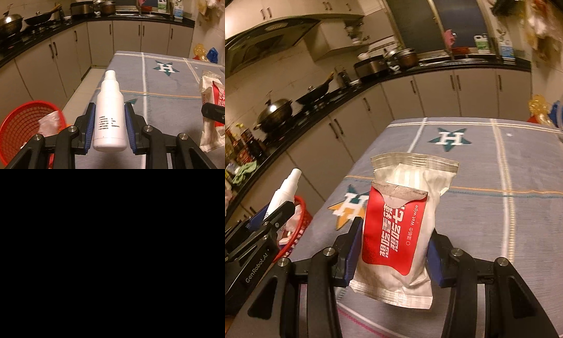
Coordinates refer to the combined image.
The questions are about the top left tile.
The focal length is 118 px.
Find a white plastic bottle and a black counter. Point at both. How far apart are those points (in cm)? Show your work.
White plastic bottle: at (109, 116), depth ≈ 9.6 cm
Black counter: at (34, 34), depth ≈ 82.2 cm
Offset in the image plane ≈ 75.9 cm
Depth offset = 82.2 − 9.6 = 72.6 cm
Distance = √(offset in the image plane² + depth offset²) = √(75.9² + 72.6²) = 105.0 cm
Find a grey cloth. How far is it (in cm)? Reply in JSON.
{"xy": [169, 86], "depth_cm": 32.6}
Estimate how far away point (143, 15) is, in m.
1.491
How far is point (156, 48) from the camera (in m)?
1.436
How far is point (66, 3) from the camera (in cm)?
167.8
